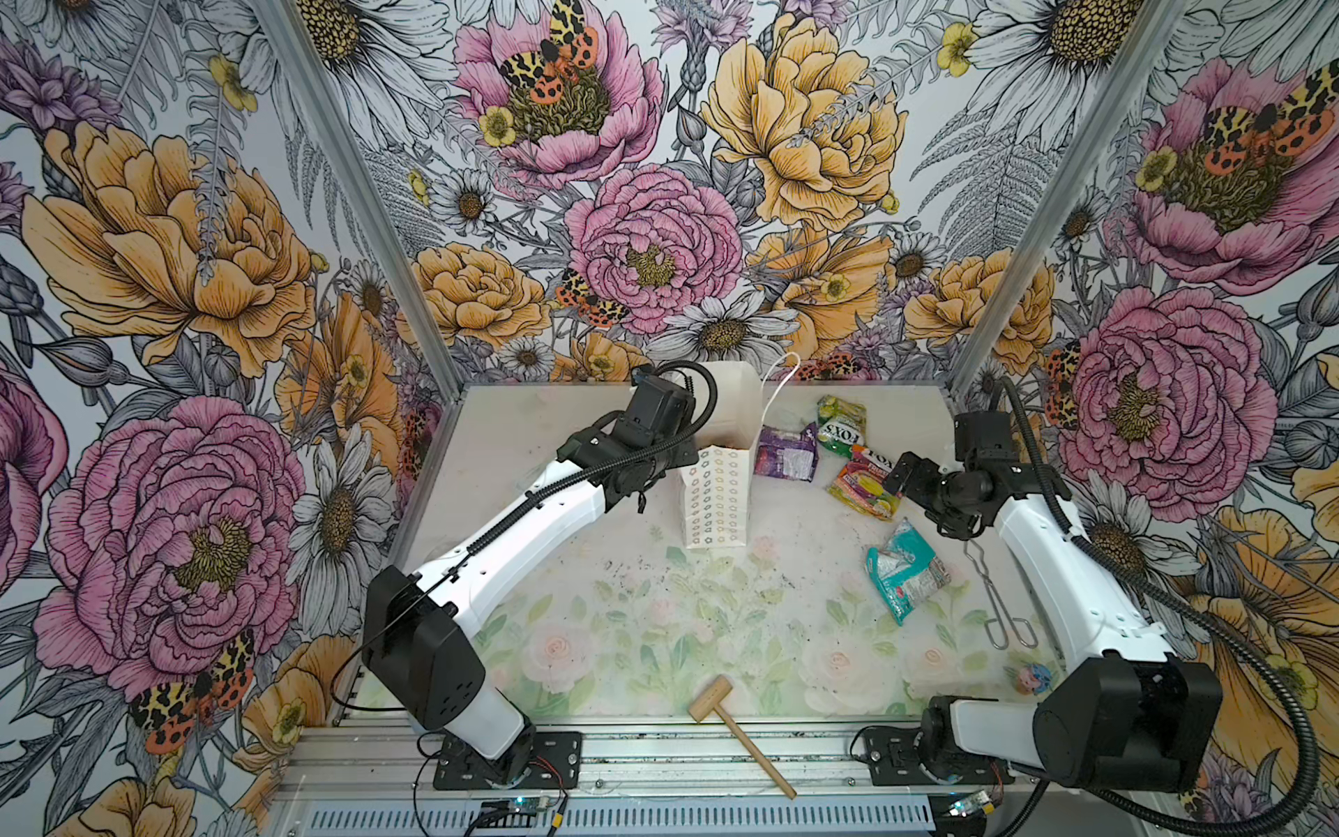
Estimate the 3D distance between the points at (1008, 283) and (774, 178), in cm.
51.9
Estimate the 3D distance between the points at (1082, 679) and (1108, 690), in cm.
1.7
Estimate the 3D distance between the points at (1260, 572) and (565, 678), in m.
0.917
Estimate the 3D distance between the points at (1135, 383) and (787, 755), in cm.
75.6
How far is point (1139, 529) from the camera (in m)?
0.789
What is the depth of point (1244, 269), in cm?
63.9
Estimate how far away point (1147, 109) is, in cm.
76.7
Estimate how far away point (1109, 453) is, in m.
0.843
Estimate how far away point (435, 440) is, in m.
1.203
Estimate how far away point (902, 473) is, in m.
0.770
